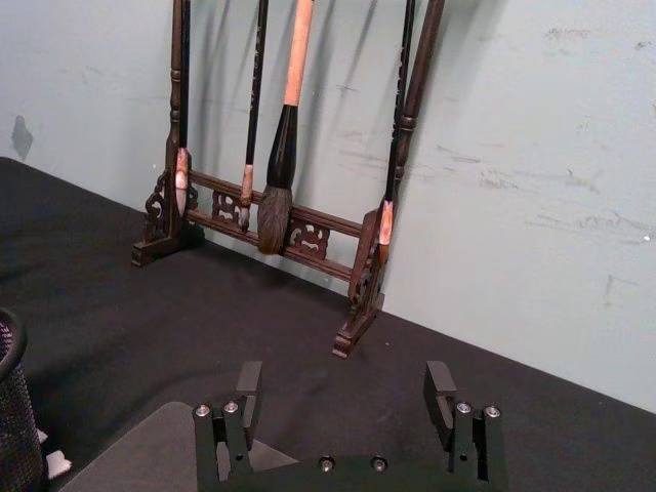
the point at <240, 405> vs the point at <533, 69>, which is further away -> The point at <533, 69>
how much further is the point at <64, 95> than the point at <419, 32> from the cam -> 0.277 m
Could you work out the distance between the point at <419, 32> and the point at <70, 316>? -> 0.387 m
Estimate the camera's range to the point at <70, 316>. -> 0.352 m
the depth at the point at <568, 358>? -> 0.361 m
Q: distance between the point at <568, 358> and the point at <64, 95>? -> 0.745 m
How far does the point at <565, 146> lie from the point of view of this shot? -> 0.318 m
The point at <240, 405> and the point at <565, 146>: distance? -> 0.313 m
